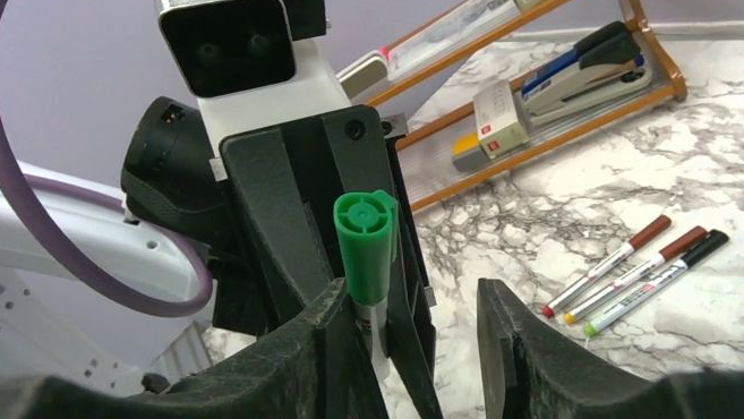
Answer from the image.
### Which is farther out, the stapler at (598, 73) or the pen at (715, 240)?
the stapler

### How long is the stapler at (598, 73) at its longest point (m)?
approx. 0.147 meters

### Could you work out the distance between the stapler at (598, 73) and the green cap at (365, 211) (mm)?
approx. 540 millimeters

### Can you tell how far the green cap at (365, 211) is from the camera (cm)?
approx. 9.9 centimeters

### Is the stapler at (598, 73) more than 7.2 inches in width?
no

